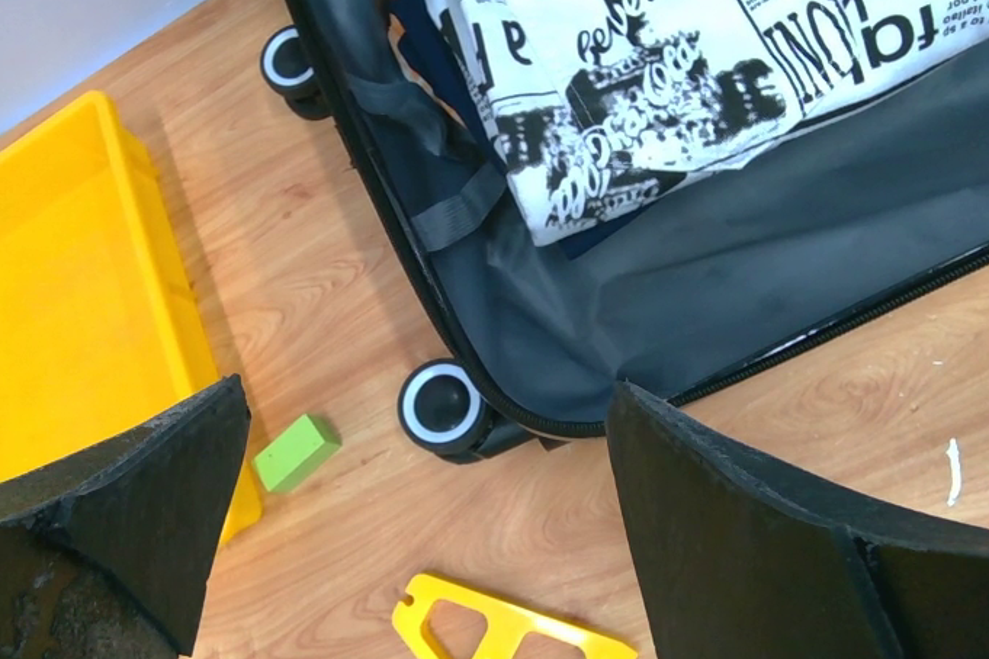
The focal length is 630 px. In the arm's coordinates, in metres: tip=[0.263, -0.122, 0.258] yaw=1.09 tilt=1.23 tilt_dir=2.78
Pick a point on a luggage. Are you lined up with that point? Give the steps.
Luggage: pixel (777, 253)
Spot straight below the gripper: (561, 473)
Error right in the picture ~ 0.121 m
Error up in the picture ~ 0.101 m
Picture right, in the arm's axes = (cos(yaw), sin(yaw)) = (cos(1.09), sin(1.09)) = (0.462, 0.887)
Picture up, in the arm's axes = (-sin(yaw), cos(yaw)) = (-0.887, 0.462)
Move = error right * picture right + error up * picture up = 0.121 * (0.462, 0.887) + 0.101 * (-0.887, 0.462) = (-0.034, 0.154) m
Target = tip + move = (0.263, -0.122) + (-0.034, 0.154) = (0.229, 0.032) m
Length of the move = sqrt((-0.034)**2 + 0.154**2) = 0.158 m
Lined up (within 0.02 m)? 0.158 >= 0.02, so no
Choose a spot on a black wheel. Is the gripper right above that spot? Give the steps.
Black wheel: pixel (445, 412)
Spot straight below the gripper: (561, 473)
Error right in the picture ~ -0.055 m
Error up in the picture ~ 0.029 m
Picture right, in the arm's axes = (cos(yaw), sin(yaw)) = (cos(1.09), sin(1.09)) = (0.462, 0.887)
Picture up, in the arm's axes = (-sin(yaw), cos(yaw)) = (-0.887, 0.462)
Move = error right * picture right + error up * picture up = -0.055 * (0.462, 0.887) + 0.029 * (-0.887, 0.462) = (-0.051, -0.035) m
Target = tip + move = (0.263, -0.122) + (-0.051, -0.035) = (0.212, -0.157) m
Length of the move = sqrt((-0.051)**2 + (-0.035)**2) = 0.062 m
Lined up (within 0.02 m)? 0.062 >= 0.02, so no
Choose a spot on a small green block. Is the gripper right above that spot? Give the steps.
Small green block: pixel (304, 446)
Spot straight below the gripper: (561, 473)
Error right in the picture ~ -0.155 m
Error up in the picture ~ 0.017 m
Picture right, in the arm's axes = (cos(yaw), sin(yaw)) = (cos(1.09), sin(1.09)) = (0.462, 0.887)
Picture up, in the arm's axes = (-sin(yaw), cos(yaw)) = (-0.887, 0.462)
Move = error right * picture right + error up * picture up = -0.155 * (0.462, 0.887) + 0.017 * (-0.887, 0.462) = (-0.087, -0.130) m
Target = tip + move = (0.263, -0.122) + (-0.087, -0.130) = (0.176, -0.252) m
Length of the move = sqrt((-0.087)**2 + (-0.130)**2) = 0.156 m
Lined up (within 0.02 m)? 0.156 >= 0.02, so no
